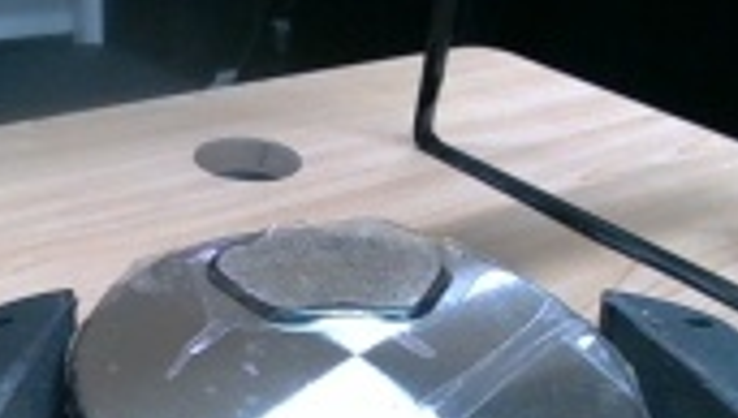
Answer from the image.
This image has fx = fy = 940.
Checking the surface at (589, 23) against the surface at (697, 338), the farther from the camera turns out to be the surface at (589, 23).
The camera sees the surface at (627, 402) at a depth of 3 inches.
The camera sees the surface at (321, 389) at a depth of 3 inches.
